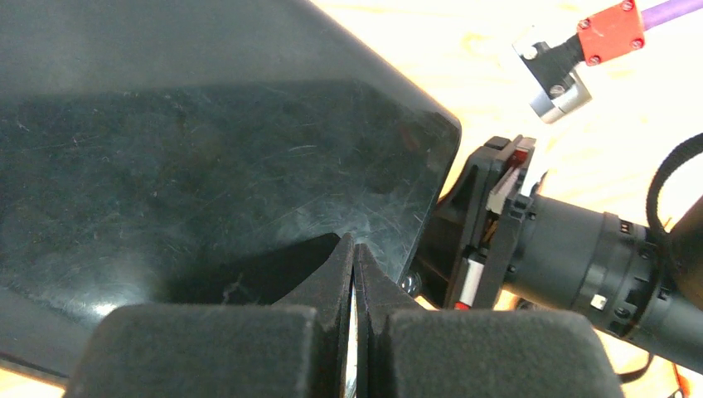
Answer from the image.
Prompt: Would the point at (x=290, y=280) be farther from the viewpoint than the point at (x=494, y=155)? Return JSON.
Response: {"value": false}

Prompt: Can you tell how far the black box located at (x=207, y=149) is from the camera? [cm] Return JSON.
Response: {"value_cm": 14}

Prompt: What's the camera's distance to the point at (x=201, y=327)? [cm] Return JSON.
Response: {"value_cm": 3}

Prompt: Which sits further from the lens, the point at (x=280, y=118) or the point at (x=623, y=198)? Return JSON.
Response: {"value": "point at (x=623, y=198)"}

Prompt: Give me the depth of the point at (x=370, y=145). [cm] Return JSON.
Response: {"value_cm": 16}

